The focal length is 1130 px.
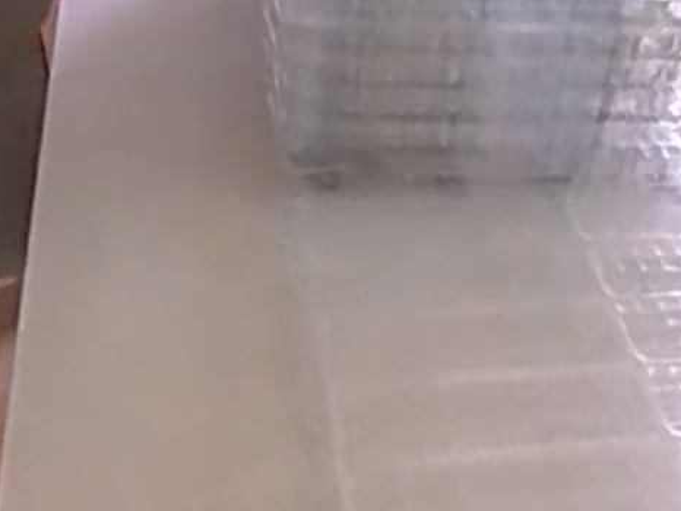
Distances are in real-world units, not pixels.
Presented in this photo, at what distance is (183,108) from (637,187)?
1.113ft

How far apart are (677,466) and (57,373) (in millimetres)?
322

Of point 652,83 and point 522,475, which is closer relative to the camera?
point 522,475

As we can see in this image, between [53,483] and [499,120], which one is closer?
[53,483]

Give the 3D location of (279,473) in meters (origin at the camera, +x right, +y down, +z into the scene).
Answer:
(-0.029, 0.107, 0.570)

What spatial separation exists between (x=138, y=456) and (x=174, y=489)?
2.7 cm

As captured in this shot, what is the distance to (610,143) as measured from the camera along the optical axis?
0.767 meters

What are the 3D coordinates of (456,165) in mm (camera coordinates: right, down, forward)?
(75, -58, 730)

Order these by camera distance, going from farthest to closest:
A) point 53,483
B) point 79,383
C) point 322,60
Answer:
1. point 322,60
2. point 79,383
3. point 53,483

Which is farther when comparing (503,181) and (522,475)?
(503,181)

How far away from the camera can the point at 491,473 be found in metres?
0.556

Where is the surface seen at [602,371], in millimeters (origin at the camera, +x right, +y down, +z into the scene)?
(140, 62, 599)

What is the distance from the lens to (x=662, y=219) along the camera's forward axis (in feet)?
2.590

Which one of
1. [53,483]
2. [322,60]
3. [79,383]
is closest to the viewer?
[53,483]

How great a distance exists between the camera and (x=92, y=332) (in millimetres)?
643

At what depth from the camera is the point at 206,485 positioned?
564mm

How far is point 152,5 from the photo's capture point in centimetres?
97.3

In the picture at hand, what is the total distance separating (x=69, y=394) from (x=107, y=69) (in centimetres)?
38.9

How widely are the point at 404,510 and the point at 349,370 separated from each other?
0.098 metres

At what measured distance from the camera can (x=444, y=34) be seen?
681 millimetres

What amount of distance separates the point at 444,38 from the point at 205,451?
283 millimetres

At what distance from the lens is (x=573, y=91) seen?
710 mm

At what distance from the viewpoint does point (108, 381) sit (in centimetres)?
61.1
